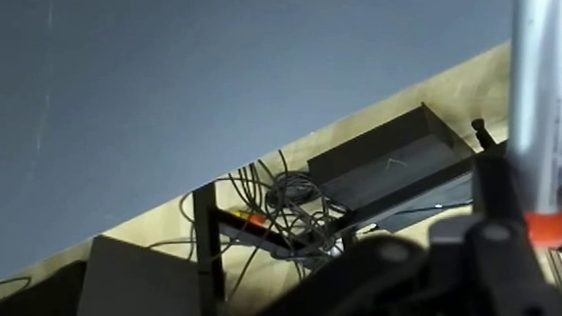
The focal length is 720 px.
additional distance the spot at pixel (154, 122) beyond the spot at pixel (160, 21): 61 mm
additional distance the spot at pixel (96, 20) beyond the spot at pixel (530, 72): 167 mm
additional distance the spot at pixel (385, 217) beyond the spot at pixel (27, 26): 1611 mm
range to the spot at pixel (53, 6): 297 mm
range the spot at pixel (96, 20) to the spot at pixel (53, 6): 16 mm
